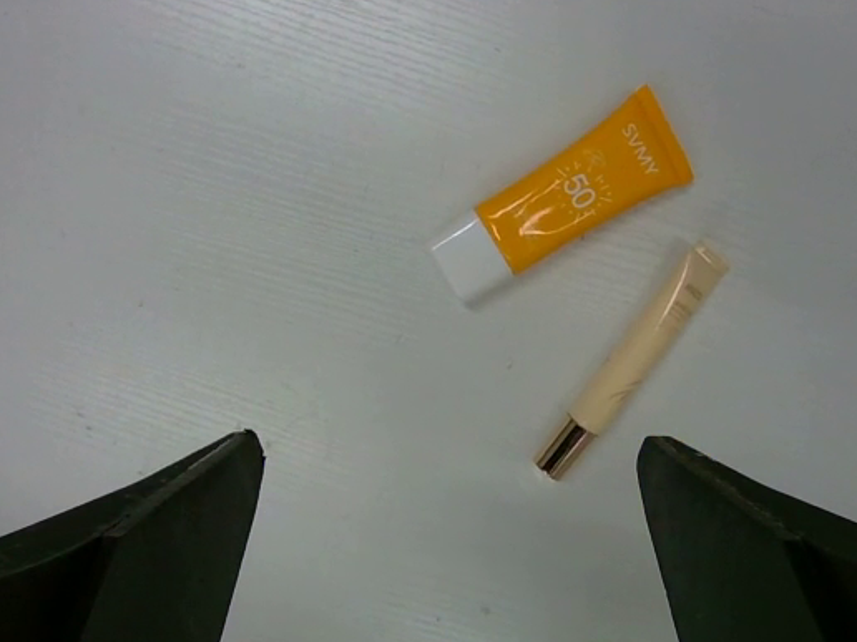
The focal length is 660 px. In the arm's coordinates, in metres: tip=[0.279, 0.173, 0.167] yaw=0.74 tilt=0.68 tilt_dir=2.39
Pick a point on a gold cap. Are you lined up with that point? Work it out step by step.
Gold cap: at (572, 442)
Spot straight below the gripper: (473, 339)
Error right in the image ≈ 0.046 m
Error up in the image ≈ -0.046 m
Image right, in the arm's axes = (cos(yaw), sin(yaw)) = (cos(0.74), sin(0.74)) = (0.738, 0.674)
Image up, in the arm's axes = (-sin(yaw), cos(yaw)) = (-0.674, 0.738)
Move = error right · image right + error up · image up = 0.046 · (0.738, 0.674) + (-0.046) · (-0.674, 0.738) = (0.065, -0.003) m
Target = tip + move = (0.279, 0.173) + (0.065, -0.003) = (0.344, 0.170) m
Length of the move = √(0.065² + (-0.003)²) = 0.065 m
Lined up (within 0.02 m)? 0.065 ≥ 0.02, so no
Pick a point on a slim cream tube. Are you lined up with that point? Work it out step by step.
Slim cream tube: at (653, 334)
Spot straight below the gripper: (473, 339)
Error right in the image ≈ 0.080 m
Error up in the image ≈ 0.004 m
Image right, in the arm's axes = (cos(yaw), sin(yaw)) = (cos(0.74), sin(0.74)) = (0.738, 0.674)
Image up, in the arm's axes = (-sin(yaw), cos(yaw)) = (-0.674, 0.738)
Move = error right · image right + error up · image up = 0.080 · (0.738, 0.674) + 0.004 · (-0.674, 0.738) = (0.056, 0.057) m
Target = tip + move = (0.279, 0.173) + (0.056, 0.057) = (0.335, 0.230) m
Length of the move = √(0.056² + 0.057²) = 0.080 m
Lined up (within 0.02 m)? 0.080 ≥ 0.02, so no
